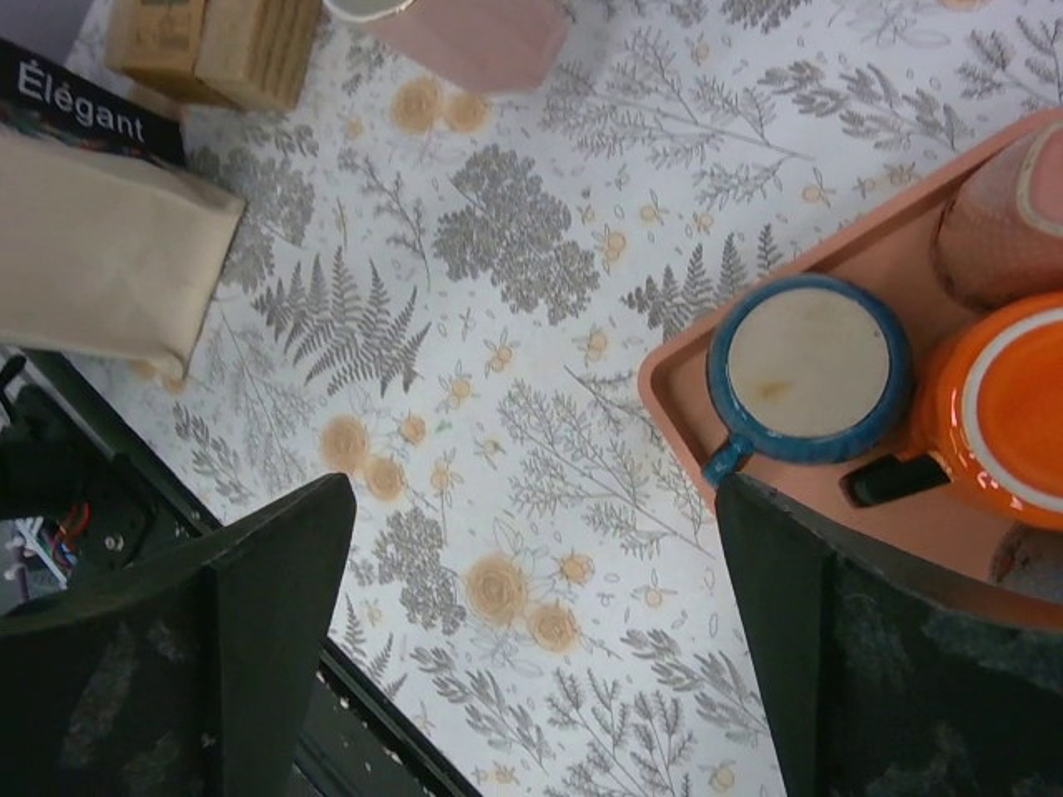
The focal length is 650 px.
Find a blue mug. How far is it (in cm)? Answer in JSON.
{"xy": [809, 356], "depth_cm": 26.6}
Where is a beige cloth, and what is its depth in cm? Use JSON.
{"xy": [112, 241], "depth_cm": 44.0}
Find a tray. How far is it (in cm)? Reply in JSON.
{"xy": [881, 253], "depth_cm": 31.7}
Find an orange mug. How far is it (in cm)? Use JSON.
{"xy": [984, 432], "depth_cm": 22.4}
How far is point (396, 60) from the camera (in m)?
0.451
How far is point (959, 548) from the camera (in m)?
0.299
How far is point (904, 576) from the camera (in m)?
0.083
